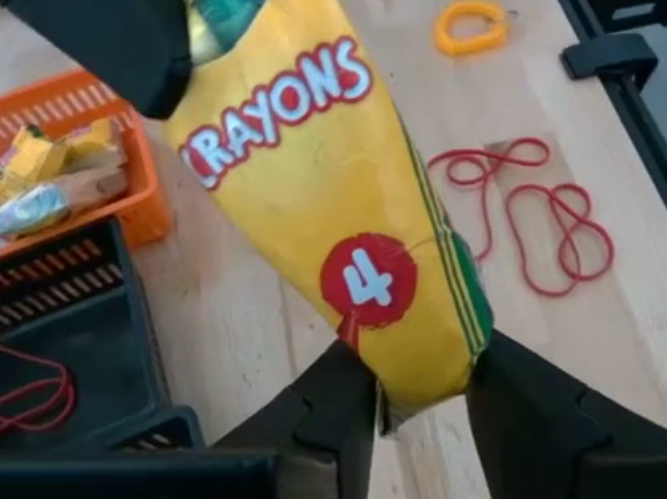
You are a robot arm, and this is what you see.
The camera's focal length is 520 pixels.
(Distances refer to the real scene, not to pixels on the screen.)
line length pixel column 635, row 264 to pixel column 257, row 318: 22 centimeters
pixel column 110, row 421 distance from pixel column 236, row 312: 9 centimeters
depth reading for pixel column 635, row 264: 28 centimeters
